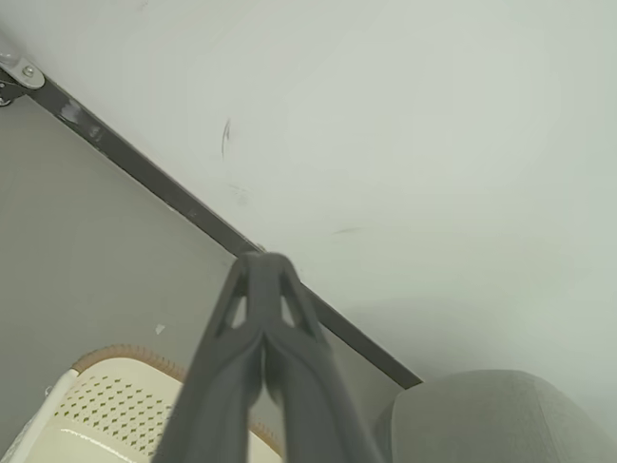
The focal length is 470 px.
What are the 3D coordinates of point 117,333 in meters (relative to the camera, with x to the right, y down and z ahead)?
(-0.238, 0.128, 0.574)

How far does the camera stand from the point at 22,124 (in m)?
0.62

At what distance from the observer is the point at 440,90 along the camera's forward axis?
617 mm

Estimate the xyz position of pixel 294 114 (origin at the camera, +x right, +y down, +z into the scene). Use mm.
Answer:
(-20, -165, 655)

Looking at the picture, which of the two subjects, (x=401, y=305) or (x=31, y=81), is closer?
(x=31, y=81)

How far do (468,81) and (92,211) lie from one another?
1.765 ft

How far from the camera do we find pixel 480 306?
33.55 inches

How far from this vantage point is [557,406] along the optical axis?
62.7cm

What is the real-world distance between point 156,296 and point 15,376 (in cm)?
21.8

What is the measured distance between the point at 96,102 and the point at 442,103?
0.50 meters

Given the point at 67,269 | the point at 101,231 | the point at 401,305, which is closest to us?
the point at 67,269

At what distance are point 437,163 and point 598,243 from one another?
28.7cm

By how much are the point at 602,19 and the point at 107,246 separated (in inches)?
26.80

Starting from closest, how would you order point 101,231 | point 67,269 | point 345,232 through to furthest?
point 67,269 < point 101,231 < point 345,232

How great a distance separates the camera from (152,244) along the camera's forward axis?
0.69 meters

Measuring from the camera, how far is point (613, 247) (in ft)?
2.44

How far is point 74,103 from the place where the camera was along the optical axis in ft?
2.19

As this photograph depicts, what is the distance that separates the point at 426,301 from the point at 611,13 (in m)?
0.51

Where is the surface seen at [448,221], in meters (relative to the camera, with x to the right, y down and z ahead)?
(0.216, -0.015, 0.746)

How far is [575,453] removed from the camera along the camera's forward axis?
574 mm

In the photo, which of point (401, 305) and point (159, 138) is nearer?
point (159, 138)

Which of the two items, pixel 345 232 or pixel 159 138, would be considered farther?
pixel 345 232

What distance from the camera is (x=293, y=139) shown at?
681mm
